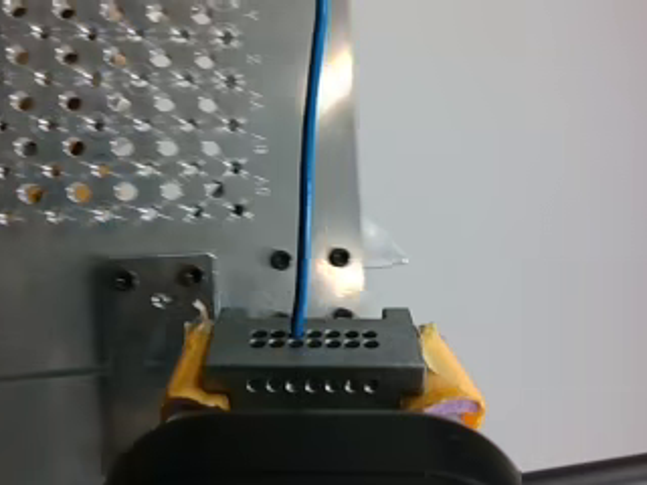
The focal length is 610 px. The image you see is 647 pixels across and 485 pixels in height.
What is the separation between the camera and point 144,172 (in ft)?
0.91

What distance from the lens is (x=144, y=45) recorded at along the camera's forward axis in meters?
0.28

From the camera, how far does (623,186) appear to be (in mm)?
349

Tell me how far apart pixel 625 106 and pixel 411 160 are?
0.424 ft

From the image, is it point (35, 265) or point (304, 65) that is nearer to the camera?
point (35, 265)

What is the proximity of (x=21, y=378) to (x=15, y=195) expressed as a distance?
0.08m

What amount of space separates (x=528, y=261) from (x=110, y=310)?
0.22m

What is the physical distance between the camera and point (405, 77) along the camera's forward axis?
1.047 feet

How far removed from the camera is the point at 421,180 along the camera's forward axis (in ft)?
1.06

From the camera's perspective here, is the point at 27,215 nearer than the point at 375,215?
Yes

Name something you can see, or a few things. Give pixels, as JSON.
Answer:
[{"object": "connector", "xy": [310, 342]}]

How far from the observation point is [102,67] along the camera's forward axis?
27.3 cm

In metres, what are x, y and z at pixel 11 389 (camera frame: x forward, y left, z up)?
(0.261, 0.136, -0.064)

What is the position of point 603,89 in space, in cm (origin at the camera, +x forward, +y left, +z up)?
(34.5, -15.4, 8.4)

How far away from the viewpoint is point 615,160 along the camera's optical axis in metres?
0.35

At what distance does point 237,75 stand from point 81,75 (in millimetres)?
69

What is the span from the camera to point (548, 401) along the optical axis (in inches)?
13.41

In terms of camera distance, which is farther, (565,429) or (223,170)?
(565,429)
